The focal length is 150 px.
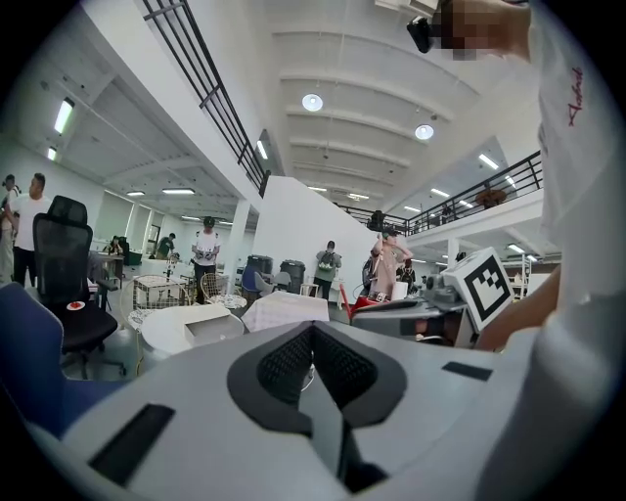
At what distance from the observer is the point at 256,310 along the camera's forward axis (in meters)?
1.148

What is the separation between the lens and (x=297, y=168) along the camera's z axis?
7148 millimetres

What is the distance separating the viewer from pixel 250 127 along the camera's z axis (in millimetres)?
3015

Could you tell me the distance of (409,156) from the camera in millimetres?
5245

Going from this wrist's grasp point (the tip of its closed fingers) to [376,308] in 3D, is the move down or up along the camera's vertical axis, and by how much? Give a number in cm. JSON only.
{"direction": "down", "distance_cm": 3.7}

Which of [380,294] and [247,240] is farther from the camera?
[247,240]

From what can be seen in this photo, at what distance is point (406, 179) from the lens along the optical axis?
607.5cm

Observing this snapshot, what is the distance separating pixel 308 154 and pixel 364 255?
17.352 feet

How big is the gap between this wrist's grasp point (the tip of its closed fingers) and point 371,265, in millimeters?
1937

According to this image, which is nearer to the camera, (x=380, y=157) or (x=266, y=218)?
(x=266, y=218)

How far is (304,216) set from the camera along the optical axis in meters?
4.228

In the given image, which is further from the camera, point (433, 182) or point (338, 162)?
point (338, 162)

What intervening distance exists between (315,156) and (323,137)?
105.0 cm

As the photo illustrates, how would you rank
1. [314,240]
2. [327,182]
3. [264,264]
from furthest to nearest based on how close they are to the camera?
[327,182], [314,240], [264,264]

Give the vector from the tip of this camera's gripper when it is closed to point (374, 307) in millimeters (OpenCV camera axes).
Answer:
(86, 37, 96)

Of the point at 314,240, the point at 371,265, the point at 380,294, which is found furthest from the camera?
the point at 314,240

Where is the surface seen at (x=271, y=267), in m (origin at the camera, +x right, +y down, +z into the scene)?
(-1.041, 0.491, 3.704)

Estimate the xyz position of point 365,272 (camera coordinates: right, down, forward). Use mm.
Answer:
(721, 325, 1917)

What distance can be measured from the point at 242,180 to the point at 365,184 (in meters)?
6.839

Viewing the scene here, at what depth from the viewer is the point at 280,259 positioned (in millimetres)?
4034

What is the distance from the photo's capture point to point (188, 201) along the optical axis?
413.8 cm

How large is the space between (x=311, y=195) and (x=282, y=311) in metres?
3.837

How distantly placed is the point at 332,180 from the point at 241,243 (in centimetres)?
637.5

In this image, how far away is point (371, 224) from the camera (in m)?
6.002

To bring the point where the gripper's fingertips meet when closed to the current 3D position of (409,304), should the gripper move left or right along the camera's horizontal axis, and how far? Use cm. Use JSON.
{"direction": "right", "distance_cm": 12.7}

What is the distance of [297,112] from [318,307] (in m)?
6.179

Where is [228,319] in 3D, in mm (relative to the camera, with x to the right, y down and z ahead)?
(-417, 355, 640)
